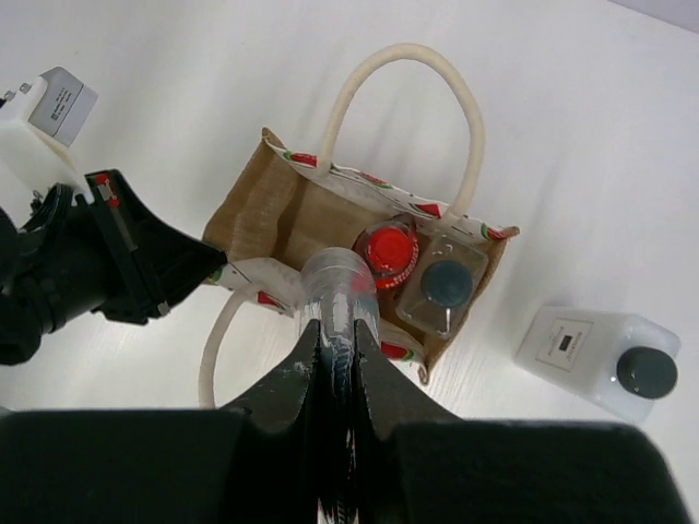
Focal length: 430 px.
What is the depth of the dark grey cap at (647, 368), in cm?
31.1
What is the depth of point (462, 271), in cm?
29.8
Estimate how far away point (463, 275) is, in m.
0.298
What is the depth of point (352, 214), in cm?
47.4
